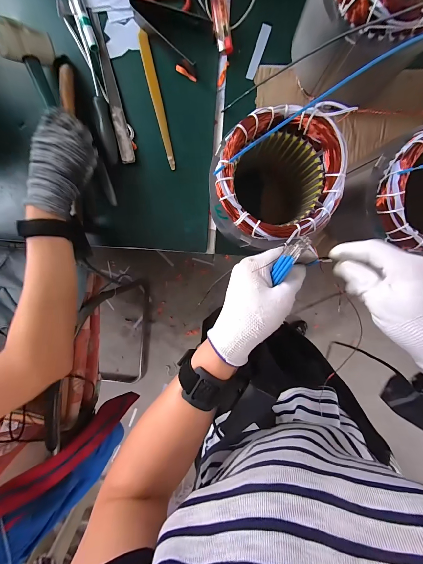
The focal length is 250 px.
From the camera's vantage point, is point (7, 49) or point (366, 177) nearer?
point (366, 177)

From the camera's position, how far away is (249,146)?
0.26 m

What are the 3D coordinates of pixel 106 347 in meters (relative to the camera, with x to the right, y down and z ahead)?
(-0.536, 0.336, 1.273)

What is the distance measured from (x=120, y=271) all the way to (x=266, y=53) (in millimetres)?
1057

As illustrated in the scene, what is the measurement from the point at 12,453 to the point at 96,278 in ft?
1.60

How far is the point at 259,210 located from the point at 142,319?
99.2 centimetres

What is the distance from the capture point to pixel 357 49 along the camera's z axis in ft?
0.94

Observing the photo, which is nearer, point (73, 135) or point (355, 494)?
point (355, 494)

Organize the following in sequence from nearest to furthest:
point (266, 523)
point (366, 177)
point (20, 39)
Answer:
point (266, 523)
point (366, 177)
point (20, 39)

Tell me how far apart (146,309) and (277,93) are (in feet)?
3.46

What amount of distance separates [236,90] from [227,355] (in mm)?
421

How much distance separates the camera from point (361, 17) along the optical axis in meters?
0.26

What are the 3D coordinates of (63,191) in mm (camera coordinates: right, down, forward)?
(-215, -131, 362)

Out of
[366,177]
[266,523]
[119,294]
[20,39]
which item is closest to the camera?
[266,523]

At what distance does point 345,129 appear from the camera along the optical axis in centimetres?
40.7

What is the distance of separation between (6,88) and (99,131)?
0.23 meters

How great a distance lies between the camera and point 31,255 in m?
0.33

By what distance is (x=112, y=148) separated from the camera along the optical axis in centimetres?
41.7

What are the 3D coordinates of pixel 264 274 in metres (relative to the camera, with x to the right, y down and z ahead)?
(0.050, -0.007, 0.236)

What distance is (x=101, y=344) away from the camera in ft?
4.12

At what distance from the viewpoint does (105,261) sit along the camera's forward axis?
1215 mm

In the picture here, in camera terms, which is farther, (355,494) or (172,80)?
(172,80)

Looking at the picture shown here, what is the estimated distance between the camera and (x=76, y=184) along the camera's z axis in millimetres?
374
